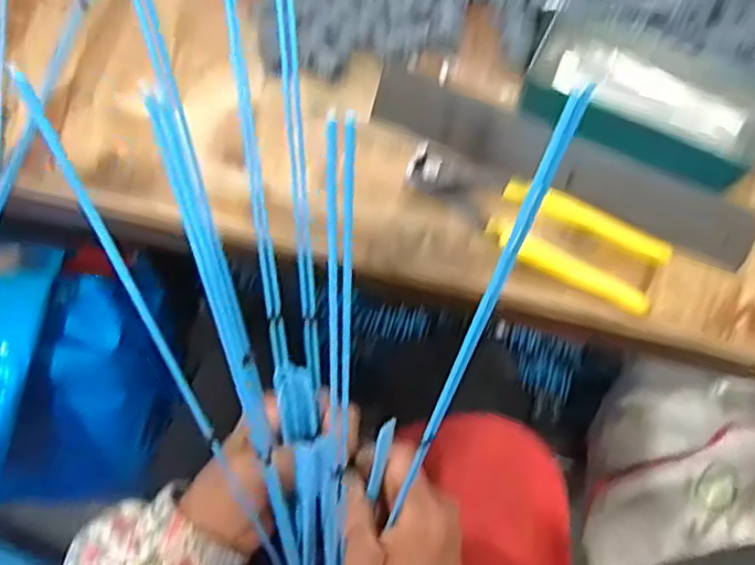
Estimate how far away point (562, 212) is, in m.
0.390
